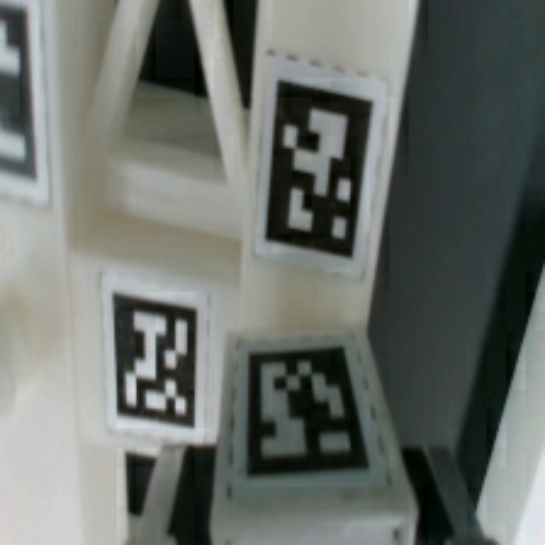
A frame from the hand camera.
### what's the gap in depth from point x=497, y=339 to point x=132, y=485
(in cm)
3.1

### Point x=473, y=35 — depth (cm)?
16.8

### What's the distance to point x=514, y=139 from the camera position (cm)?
17.9

